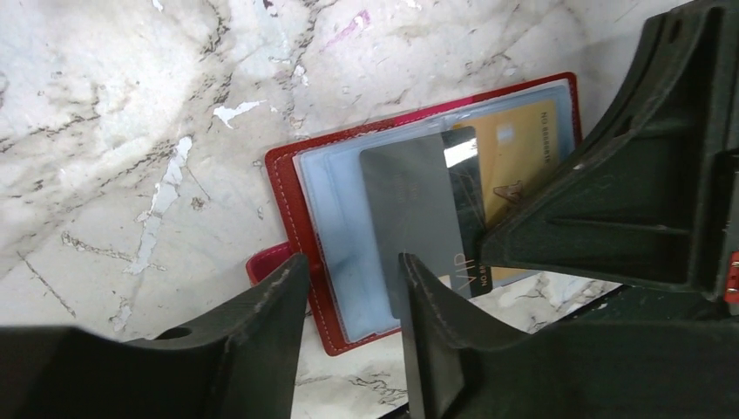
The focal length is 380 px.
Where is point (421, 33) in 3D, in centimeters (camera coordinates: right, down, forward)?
(2.1, -8.0, 16.7)

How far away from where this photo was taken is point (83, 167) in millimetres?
141

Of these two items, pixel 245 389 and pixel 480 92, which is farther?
pixel 480 92

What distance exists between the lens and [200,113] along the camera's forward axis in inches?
5.87

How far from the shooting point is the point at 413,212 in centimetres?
17.5

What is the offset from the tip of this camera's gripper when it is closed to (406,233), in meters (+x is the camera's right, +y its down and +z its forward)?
(0.023, -0.010, 0.028)

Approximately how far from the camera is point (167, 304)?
0.162 meters

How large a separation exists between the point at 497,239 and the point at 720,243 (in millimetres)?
77

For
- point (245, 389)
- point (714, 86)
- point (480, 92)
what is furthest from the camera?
point (480, 92)

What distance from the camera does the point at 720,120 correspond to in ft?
0.396

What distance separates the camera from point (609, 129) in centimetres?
15.1

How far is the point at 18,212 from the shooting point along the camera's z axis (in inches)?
5.46

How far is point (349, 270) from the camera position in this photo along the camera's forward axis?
177 mm

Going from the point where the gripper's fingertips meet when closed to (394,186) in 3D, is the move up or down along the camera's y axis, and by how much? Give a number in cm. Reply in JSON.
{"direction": "up", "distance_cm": 3.1}

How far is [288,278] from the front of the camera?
11.2 cm

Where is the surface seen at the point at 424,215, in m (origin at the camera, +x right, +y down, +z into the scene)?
(0.024, 0.001, 0.176)

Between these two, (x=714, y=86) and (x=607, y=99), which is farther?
(x=607, y=99)

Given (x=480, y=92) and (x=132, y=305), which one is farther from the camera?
(x=480, y=92)

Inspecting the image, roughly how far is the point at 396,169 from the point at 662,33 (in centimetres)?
10.9

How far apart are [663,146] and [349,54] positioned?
0.418 feet

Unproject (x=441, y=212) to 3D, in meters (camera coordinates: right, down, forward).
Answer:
(0.032, -0.001, 0.177)

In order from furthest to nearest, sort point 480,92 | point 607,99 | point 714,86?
point 607,99 → point 480,92 → point 714,86

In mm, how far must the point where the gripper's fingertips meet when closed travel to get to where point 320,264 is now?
30

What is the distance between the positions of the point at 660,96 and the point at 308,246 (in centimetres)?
14.4

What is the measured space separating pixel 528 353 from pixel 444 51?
0.162 metres

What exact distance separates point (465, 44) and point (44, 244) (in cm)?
19.5

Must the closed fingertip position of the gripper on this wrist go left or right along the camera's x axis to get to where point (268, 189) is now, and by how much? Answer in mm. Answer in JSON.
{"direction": "left", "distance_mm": 38}
